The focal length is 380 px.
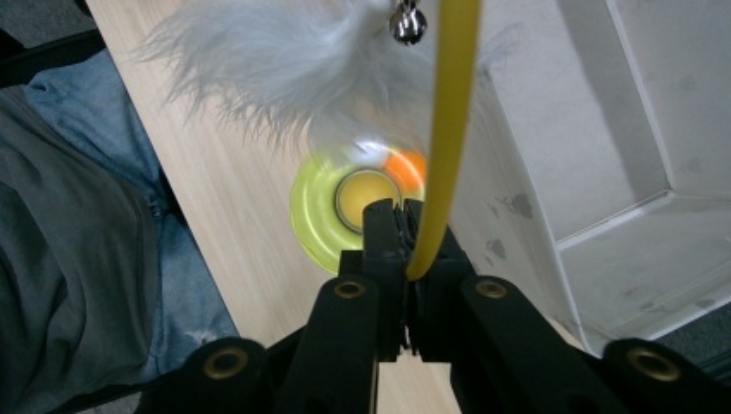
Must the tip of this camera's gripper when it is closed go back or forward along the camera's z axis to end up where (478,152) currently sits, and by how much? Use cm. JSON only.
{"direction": "forward", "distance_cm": 17.7}

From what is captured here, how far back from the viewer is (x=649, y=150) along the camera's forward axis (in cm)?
44.9

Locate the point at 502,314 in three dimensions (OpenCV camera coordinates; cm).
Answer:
(2.4, 1.9, 6.5)

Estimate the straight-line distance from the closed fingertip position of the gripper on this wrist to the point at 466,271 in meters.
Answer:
0.034

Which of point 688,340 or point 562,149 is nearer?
point 562,149

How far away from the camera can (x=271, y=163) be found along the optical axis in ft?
1.387

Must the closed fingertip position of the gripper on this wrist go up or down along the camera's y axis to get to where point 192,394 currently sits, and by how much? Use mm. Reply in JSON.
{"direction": "down", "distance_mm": 19}

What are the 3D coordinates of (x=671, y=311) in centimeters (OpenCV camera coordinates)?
(22.3, 7.6, 27.1)

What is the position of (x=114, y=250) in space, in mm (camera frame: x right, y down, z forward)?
(-256, 45, 381)

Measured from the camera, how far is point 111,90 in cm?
41.7

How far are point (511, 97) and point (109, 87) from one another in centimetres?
45.8

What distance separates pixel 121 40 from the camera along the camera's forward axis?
1.330ft

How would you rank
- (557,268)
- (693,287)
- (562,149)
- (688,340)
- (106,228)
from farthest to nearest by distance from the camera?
(688,340) → (562,149) → (106,228) → (693,287) → (557,268)

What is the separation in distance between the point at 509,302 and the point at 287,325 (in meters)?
0.399

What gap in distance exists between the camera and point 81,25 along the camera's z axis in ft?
3.322

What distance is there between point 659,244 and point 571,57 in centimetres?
22.9

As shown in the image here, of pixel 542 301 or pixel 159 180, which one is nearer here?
pixel 542 301

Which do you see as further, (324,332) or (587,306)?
(587,306)

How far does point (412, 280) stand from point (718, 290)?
0.310 meters

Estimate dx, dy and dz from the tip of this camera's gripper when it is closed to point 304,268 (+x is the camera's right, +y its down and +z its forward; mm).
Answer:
(-78, 64, 319)

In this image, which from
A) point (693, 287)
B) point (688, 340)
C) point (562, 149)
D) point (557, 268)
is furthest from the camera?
point (688, 340)

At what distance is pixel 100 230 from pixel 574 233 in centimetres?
52.2

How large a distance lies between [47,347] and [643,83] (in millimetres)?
714

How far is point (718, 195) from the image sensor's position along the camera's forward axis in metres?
0.403

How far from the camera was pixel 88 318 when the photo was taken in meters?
0.378

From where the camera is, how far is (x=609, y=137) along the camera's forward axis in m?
0.446

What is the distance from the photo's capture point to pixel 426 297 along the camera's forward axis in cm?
8.1
